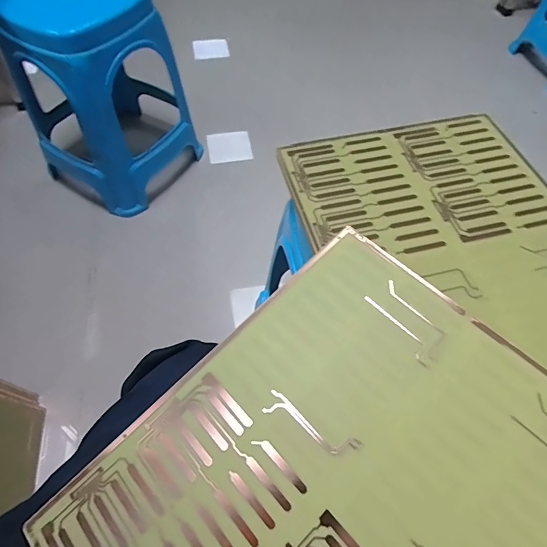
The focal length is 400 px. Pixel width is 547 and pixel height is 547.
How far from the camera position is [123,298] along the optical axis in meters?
1.660

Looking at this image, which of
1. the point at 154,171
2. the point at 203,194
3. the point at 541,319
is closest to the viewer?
the point at 541,319

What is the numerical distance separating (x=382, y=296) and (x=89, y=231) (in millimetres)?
1197

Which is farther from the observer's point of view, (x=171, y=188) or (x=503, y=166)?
(x=171, y=188)

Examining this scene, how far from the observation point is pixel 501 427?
353 mm

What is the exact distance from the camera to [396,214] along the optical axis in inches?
19.77

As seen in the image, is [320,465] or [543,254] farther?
[543,254]

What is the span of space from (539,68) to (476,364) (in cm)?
166.4

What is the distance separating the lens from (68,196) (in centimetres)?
117.1

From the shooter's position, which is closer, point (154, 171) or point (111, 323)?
point (154, 171)

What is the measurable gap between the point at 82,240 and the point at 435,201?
1.211 metres

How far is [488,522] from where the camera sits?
325mm

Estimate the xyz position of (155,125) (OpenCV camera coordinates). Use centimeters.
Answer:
(-42.3, -52.6, 139.5)

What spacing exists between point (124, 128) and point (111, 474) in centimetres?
103.4

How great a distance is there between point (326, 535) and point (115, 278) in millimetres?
1421

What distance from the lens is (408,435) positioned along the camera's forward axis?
357 mm

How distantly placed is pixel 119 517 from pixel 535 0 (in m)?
2.175

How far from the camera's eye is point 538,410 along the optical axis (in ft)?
1.166

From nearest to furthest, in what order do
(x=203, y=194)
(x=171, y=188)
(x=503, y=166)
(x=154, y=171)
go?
1. (x=503, y=166)
2. (x=154, y=171)
3. (x=171, y=188)
4. (x=203, y=194)

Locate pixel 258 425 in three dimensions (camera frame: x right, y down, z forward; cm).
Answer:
(-1.5, 14.3, 37.7)

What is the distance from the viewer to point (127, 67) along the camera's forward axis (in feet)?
3.586

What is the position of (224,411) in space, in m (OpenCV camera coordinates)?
(-0.047, 0.132, 0.382)

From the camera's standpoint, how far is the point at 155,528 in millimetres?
342
